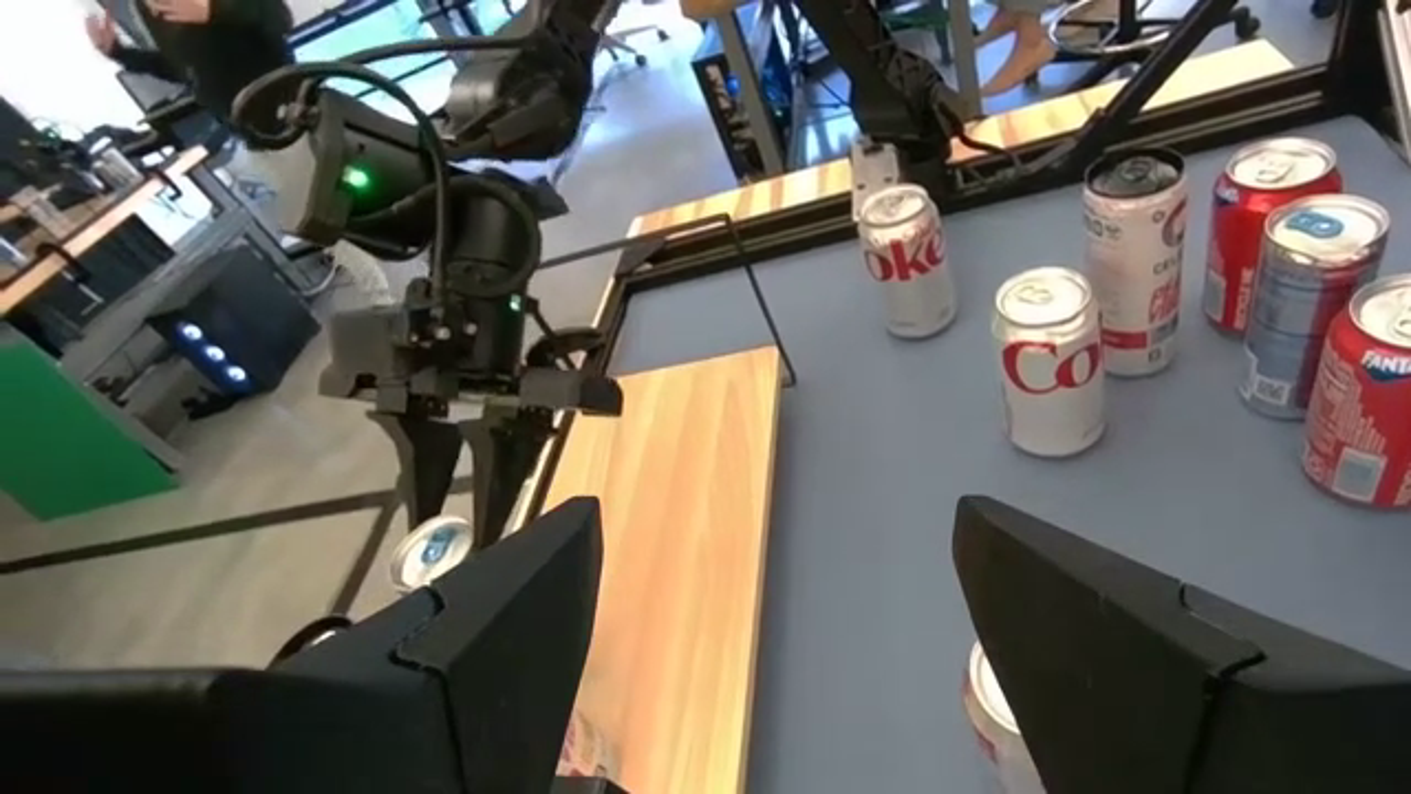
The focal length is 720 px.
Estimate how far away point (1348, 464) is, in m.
0.38
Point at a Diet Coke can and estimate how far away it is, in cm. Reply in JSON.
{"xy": [898, 223], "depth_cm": 57.3}
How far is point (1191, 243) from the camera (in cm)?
59.1
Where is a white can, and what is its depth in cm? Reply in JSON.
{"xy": [1046, 309], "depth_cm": 43.5}
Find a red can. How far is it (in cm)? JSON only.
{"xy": [1282, 168], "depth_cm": 45.2}
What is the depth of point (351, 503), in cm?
209.1
